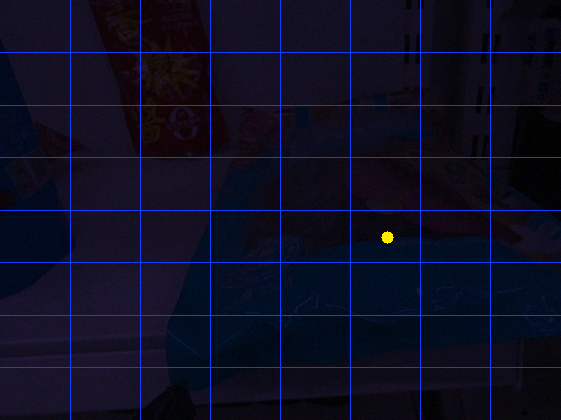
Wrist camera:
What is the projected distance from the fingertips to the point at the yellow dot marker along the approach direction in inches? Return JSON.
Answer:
{"value_in": 5.9}
